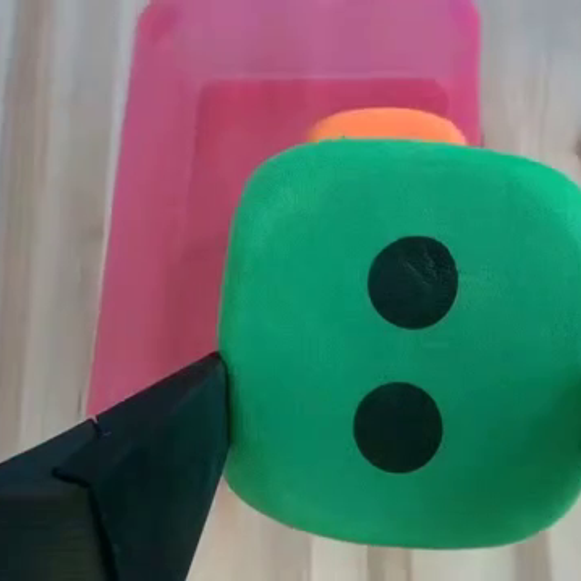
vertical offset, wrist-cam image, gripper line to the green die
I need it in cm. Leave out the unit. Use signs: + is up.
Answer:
+1.6
